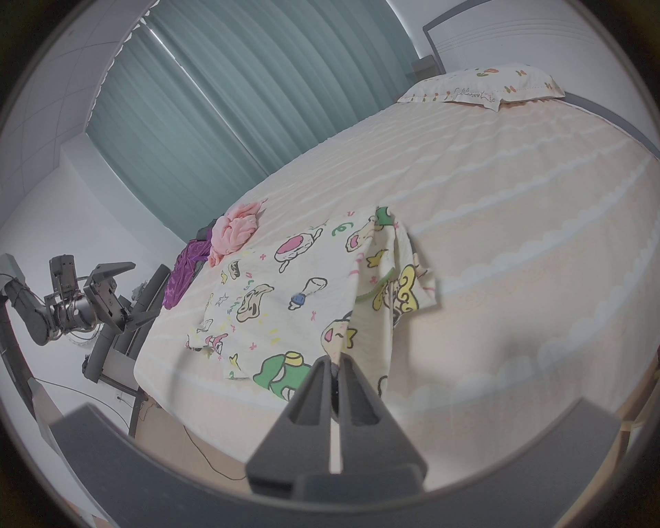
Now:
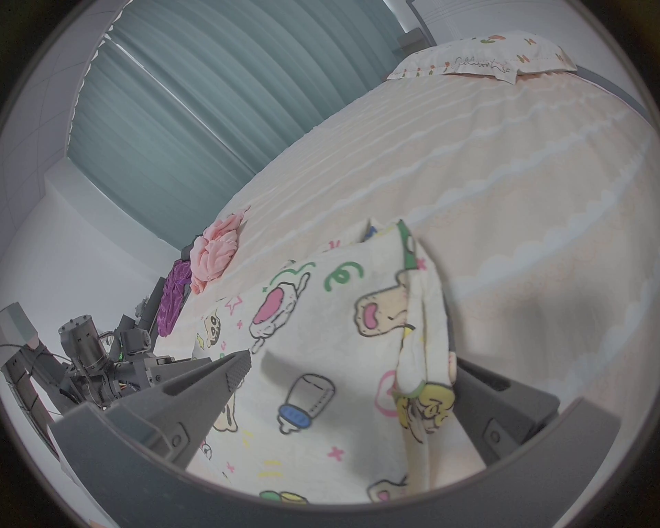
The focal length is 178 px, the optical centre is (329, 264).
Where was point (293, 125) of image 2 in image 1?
[308, 134]
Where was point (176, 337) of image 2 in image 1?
[185, 305]
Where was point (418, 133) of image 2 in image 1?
[411, 148]
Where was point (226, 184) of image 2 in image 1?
[239, 182]
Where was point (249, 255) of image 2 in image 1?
[271, 230]
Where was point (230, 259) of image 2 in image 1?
[251, 235]
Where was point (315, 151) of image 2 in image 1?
[330, 158]
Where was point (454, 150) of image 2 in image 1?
[433, 158]
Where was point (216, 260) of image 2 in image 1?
[238, 234]
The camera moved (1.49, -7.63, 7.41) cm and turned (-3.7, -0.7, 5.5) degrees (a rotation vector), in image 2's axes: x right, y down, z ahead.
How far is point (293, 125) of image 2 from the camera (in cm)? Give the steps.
Match in image 1: (308, 134)
Lens distortion: too large to triangulate
Estimated depth ≈ 114.9 cm
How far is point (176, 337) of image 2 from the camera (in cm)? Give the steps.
Match in image 1: (185, 305)
Lens distortion: too large to triangulate
Estimated depth ≈ 40.3 cm
